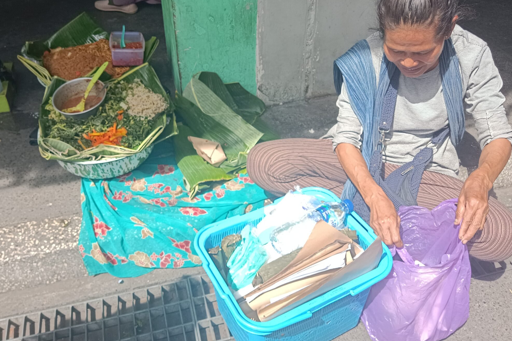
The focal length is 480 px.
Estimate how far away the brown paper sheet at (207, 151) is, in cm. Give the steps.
Opposite edges: (189, 135), (222, 162)
Real size parallel to the image plane ≈ 22.6 cm
Apparent size = √((222 - 189)² + (162 - 135)²) = 43 px
Distance = focal length · real size / apparent size = 480 · 22.6 / 43 = 252.3 cm
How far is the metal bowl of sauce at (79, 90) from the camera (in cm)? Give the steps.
Opposite edges: (52, 98), (104, 98)
Real size parallel to the image plane ≈ 29.1 cm
Apparent size = 104 - 52 = 52 px
Distance = focal length · real size / apparent size = 480 · 29.1 / 52 = 268.6 cm
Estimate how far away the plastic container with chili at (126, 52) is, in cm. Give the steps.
Opposite edges: (109, 46), (144, 46)
Real size parallel to the image plane ≈ 22.5 cm
Apparent size = 144 - 109 = 35 px
Distance = focal length · real size / apparent size = 480 · 22.5 / 35 = 308.6 cm
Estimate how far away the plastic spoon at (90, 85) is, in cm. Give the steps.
Opposite edges: (108, 62), (65, 112)
Real size parallel to the image plane ≈ 35.3 cm
Apparent size = √((108 - 65)² + (112 - 62)²) = 66 px
Distance = focal length · real size / apparent size = 480 · 35.3 / 66 = 256.7 cm
